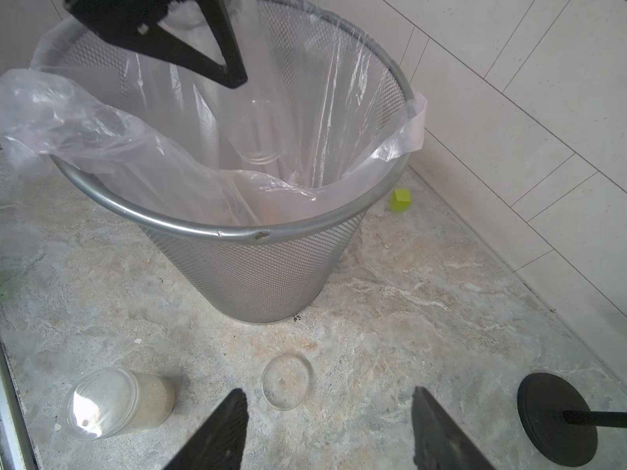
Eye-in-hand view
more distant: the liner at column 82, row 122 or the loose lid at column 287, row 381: The loose lid
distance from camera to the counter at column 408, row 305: 442 mm
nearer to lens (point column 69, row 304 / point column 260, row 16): Point column 260, row 16
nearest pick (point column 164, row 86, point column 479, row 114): Point column 164, row 86
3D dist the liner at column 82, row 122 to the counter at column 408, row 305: 445 mm
